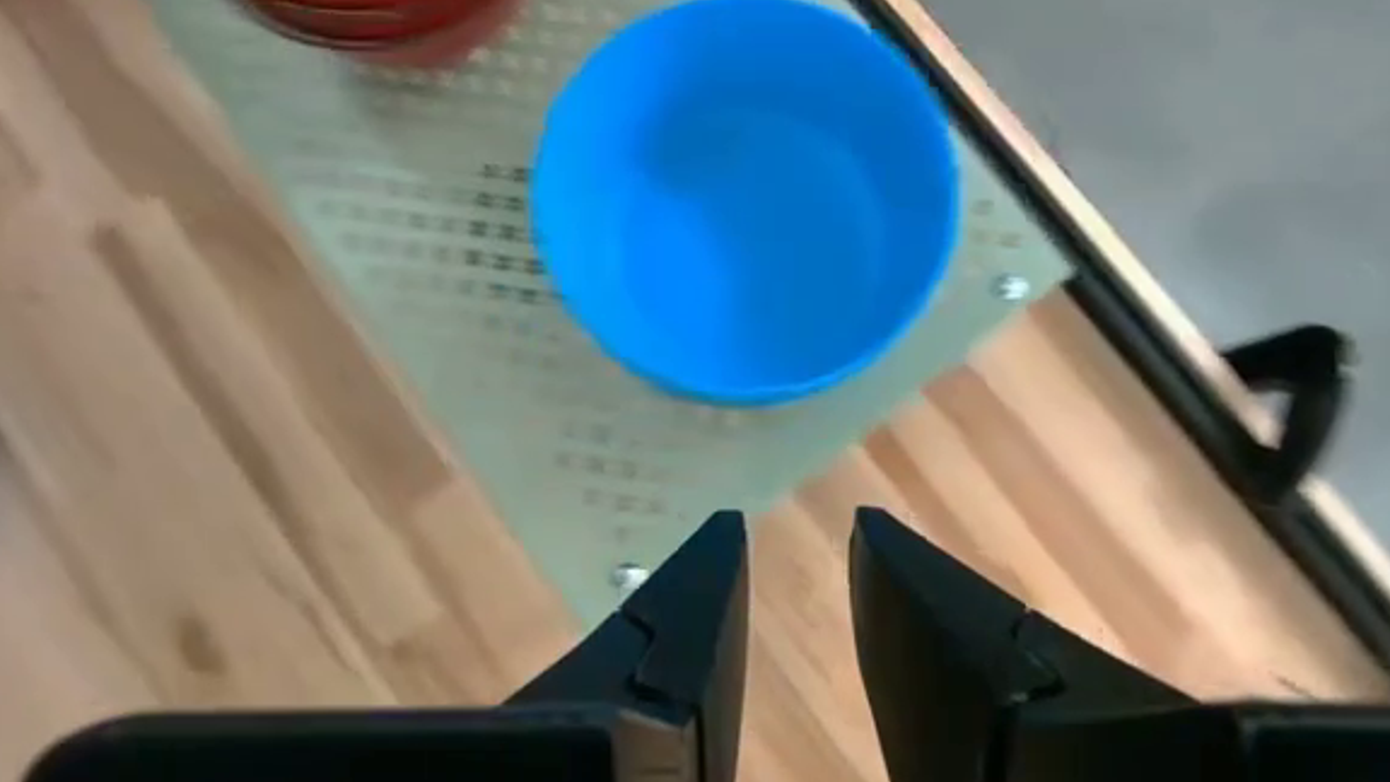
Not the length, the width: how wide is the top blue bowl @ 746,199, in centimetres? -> Approx. 11.7 cm.
